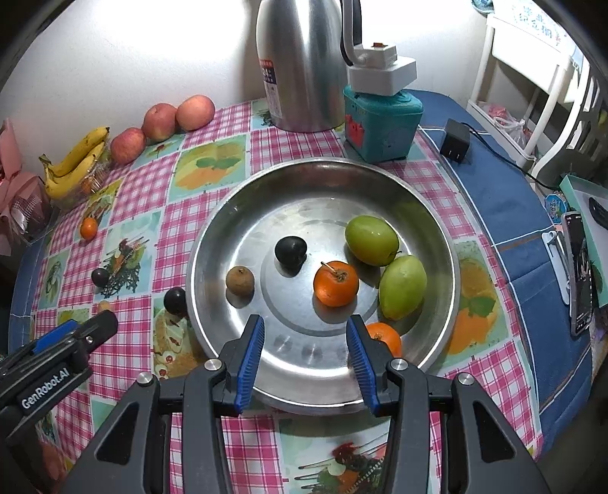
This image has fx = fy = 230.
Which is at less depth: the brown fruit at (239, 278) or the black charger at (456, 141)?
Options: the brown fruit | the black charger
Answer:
the brown fruit
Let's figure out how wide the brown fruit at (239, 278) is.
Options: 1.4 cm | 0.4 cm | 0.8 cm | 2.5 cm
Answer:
2.5 cm
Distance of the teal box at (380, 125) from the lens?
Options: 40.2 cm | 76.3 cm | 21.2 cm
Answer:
21.2 cm
